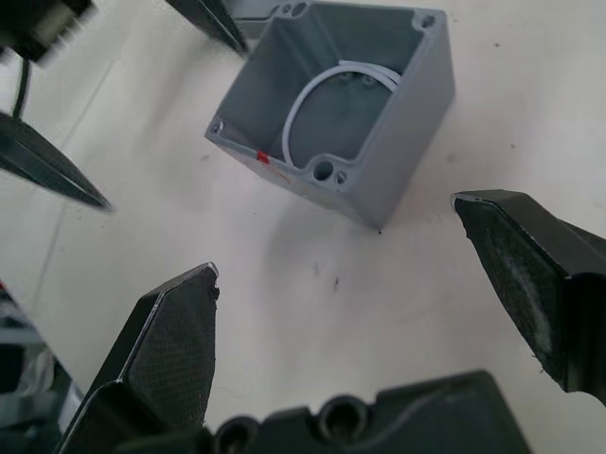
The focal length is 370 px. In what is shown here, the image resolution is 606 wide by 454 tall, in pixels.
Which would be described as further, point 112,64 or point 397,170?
point 112,64

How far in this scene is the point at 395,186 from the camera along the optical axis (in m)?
0.142

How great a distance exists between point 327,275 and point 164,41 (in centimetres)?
20.6

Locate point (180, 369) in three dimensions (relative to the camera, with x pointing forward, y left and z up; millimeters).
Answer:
(74, 25, -29)

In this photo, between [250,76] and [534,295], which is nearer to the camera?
[534,295]

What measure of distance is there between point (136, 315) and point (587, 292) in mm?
82

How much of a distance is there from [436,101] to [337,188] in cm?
6.0

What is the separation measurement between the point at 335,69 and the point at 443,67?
51 mm

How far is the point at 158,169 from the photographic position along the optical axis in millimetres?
207

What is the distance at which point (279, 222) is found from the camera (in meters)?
0.167

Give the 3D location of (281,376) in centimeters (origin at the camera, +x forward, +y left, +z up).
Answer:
(13.9, 0.9, -5.8)

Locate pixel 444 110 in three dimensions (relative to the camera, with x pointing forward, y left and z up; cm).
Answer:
(15.5, -5.9, 4.8)

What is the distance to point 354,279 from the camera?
0.145 m

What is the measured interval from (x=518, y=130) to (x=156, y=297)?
5.64 inches

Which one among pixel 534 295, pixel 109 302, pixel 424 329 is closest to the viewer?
pixel 534 295

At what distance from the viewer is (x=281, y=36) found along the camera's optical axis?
0.162 meters

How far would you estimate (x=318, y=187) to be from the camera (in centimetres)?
12.0

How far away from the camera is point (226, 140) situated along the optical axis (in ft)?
0.478

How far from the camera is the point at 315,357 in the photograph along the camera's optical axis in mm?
139

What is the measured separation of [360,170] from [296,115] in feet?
0.247

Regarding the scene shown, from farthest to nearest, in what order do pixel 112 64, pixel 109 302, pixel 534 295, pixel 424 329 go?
pixel 112 64
pixel 109 302
pixel 424 329
pixel 534 295

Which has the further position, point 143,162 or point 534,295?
point 143,162

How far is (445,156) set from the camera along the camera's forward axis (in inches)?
5.95
